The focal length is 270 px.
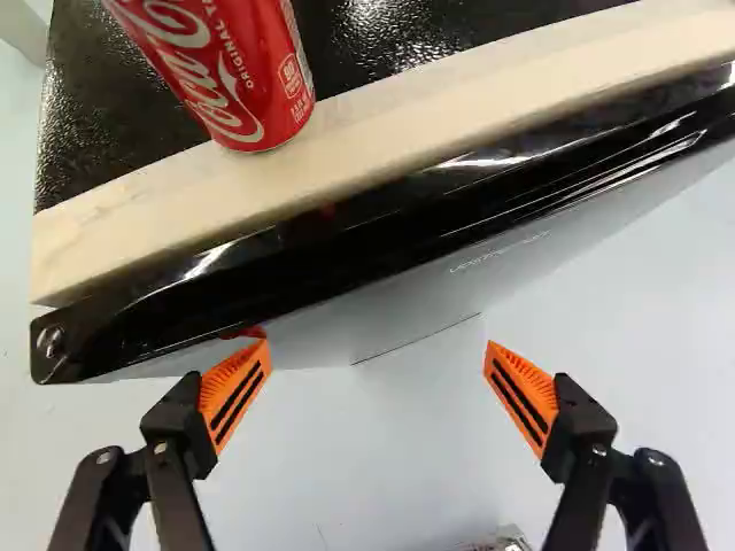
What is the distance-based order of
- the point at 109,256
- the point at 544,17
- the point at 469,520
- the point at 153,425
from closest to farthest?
the point at 153,425, the point at 109,256, the point at 544,17, the point at 469,520

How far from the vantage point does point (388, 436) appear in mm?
813

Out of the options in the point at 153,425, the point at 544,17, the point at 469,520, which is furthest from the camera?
the point at 469,520

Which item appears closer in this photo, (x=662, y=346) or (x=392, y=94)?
(x=392, y=94)

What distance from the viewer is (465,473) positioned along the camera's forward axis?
77.3 centimetres

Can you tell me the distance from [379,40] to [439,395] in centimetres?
84.9

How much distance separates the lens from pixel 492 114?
132mm

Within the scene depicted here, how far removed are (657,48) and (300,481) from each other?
3.361 ft

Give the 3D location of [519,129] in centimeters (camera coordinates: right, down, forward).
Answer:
(6.8, -7.7, 13.3)

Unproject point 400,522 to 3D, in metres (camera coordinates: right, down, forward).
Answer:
(0.058, 0.650, 0.749)

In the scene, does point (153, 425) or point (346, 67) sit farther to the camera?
point (346, 67)

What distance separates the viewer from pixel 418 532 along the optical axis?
2.420 ft

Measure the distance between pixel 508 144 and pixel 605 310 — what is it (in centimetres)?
100.5

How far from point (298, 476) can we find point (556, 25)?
1.010 meters

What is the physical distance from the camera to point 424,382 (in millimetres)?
849

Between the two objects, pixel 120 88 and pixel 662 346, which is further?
pixel 662 346

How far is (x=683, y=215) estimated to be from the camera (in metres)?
0.944

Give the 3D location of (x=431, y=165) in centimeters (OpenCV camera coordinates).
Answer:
(2.5, -5.8, 13.2)

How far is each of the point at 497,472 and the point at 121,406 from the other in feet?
3.909

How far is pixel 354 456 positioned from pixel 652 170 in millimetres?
891

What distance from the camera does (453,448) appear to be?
793 mm

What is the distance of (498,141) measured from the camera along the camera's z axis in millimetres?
133

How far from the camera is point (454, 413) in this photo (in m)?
0.819
